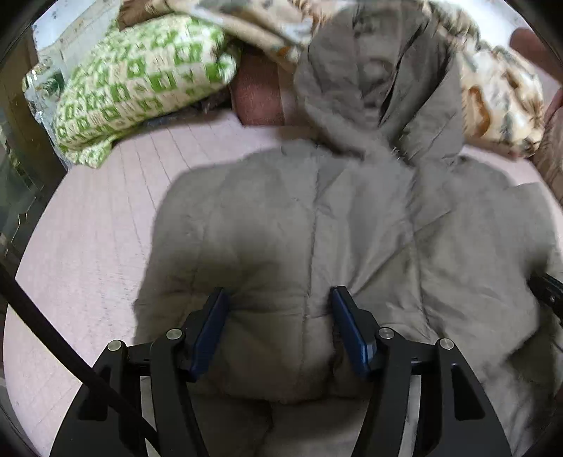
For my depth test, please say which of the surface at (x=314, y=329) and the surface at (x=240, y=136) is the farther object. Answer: the surface at (x=240, y=136)
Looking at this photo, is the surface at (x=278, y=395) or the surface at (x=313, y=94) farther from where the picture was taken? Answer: the surface at (x=313, y=94)
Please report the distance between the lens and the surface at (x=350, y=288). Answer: 0.114 m
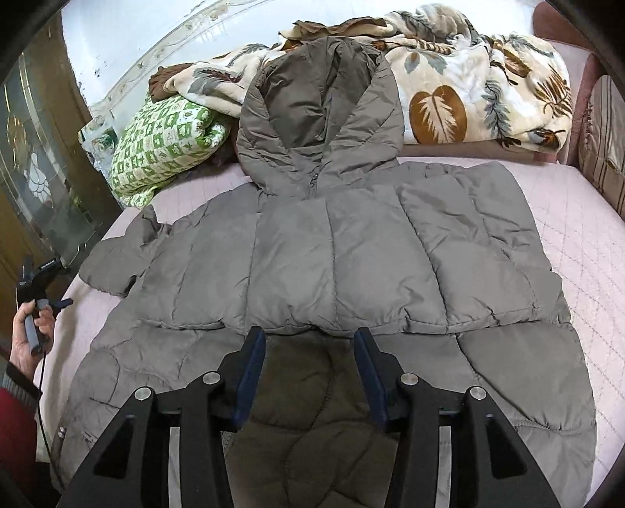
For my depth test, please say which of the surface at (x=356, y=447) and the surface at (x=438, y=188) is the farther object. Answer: the surface at (x=438, y=188)
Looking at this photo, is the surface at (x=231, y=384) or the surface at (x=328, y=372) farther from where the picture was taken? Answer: the surface at (x=328, y=372)
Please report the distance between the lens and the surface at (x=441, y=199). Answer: 0.191 m
